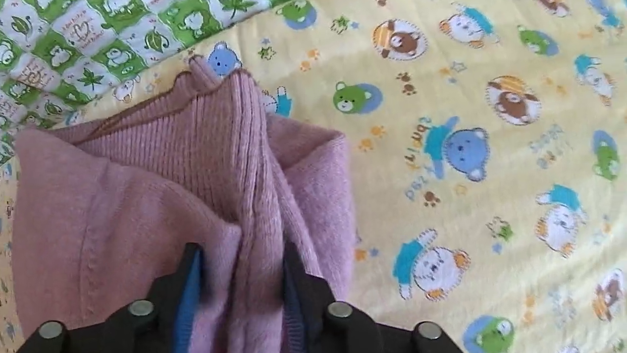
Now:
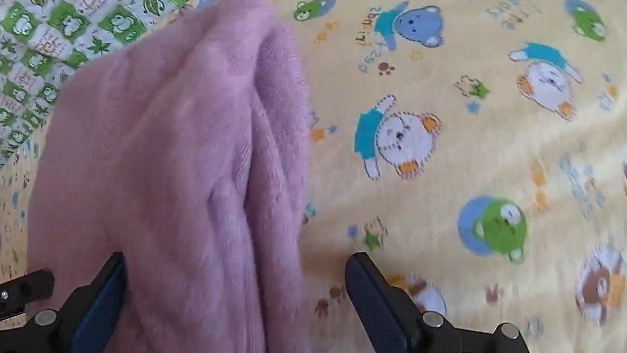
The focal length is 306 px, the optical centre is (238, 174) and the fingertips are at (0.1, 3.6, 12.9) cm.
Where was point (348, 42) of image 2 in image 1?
[397, 160]
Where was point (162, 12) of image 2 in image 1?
[166, 49]
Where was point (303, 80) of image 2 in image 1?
[352, 200]
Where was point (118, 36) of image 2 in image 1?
[112, 69]
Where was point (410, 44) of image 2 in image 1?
[457, 175]
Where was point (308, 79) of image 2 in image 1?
[355, 196]
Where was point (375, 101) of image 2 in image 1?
[417, 232]
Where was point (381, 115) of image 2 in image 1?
[421, 247]
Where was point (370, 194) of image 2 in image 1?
[399, 309]
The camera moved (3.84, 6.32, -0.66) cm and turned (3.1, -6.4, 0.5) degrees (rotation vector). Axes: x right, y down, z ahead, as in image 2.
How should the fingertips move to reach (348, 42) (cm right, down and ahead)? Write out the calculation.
Same point in image 1: (397, 160)
Lens distortion: too large to triangulate
Depth ≈ 13.3 cm
Right of the camera ≈ 5.4 cm
Down from the camera ≈ -6.4 cm
From the fingertips = (right, down, depth) - fingertips = (5.4, -6.4, 13.3) - (0.1, 3.6, 12.9) = (5.3, -10.0, 0.4) cm
Between the fingers? no
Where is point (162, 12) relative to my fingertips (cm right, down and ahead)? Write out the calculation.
Same point in image 1: (166, 49)
Lens distortion: too large to triangulate
Depth ≈ 25.8 cm
Right of the camera ≈ -7.3 cm
Down from the camera ≈ -15.6 cm
From the fingertips = (right, down, depth) - fingertips = (-7.3, -15.6, 25.8) - (0.1, 3.6, 12.9) = (-7.4, -19.2, 12.9) cm
Between the fingers? no
